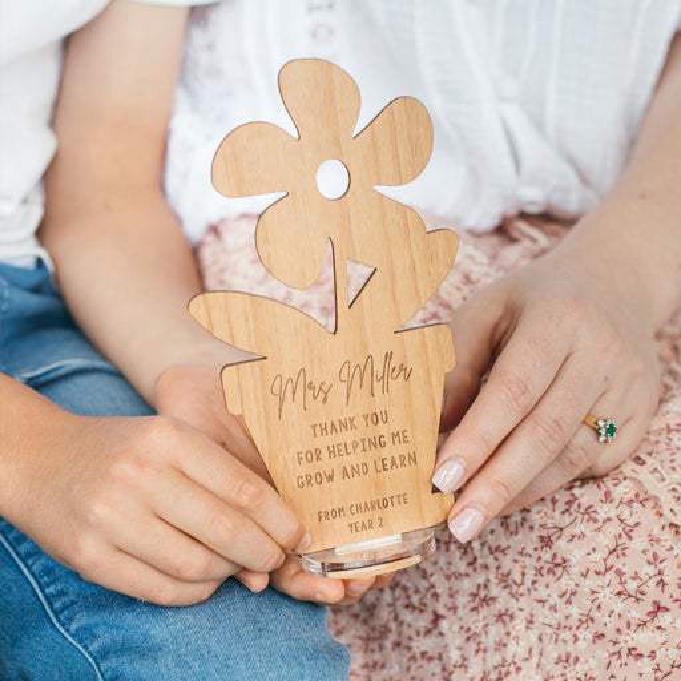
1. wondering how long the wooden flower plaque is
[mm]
roughly 193 millimeters
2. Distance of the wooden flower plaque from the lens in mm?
roughly 425 millimeters
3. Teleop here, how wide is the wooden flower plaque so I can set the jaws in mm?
roughly 90 millimeters
